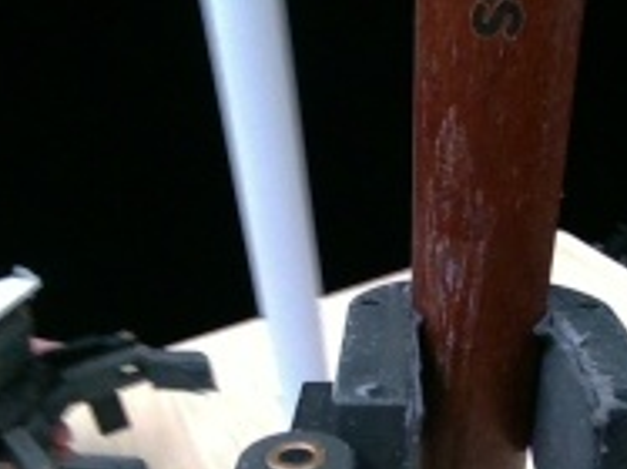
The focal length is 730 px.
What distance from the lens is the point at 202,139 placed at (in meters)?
1.058

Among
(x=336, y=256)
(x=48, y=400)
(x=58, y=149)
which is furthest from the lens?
(x=336, y=256)

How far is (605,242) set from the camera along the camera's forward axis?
141.2 centimetres

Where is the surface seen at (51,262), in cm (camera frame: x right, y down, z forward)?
(-35.2, 4.1, 104.2)

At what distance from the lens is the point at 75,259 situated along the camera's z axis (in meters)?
1.054

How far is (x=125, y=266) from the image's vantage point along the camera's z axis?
1081 mm

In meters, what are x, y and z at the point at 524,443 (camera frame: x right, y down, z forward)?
(0.028, 0.027, 0.091)

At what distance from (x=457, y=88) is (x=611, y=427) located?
0.037 metres

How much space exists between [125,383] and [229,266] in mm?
725

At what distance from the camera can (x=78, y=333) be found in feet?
3.584

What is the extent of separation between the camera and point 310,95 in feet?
3.544

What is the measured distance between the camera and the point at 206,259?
44.28 inches

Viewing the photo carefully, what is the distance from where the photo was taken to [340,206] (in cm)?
116.4

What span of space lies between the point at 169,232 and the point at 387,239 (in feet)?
1.159

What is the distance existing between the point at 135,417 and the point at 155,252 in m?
0.569

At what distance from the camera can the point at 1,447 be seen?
379 millimetres

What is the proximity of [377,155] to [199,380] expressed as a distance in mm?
786

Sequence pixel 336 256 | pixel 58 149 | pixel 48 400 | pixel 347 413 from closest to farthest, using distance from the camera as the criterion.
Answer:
pixel 347 413 → pixel 48 400 → pixel 58 149 → pixel 336 256

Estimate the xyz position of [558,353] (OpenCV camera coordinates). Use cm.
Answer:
(2.8, 1.3, 7.9)

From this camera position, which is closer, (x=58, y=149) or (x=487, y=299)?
(x=487, y=299)

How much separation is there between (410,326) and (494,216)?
17mm

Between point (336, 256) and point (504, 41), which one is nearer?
point (504, 41)
